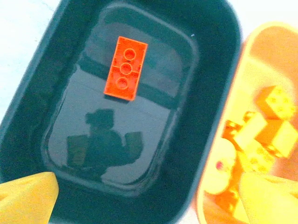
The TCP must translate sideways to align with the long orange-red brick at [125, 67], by 2.3 centimetres to the left.
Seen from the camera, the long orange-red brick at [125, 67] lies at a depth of 19.9 centimetres.
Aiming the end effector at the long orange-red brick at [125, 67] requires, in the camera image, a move up.
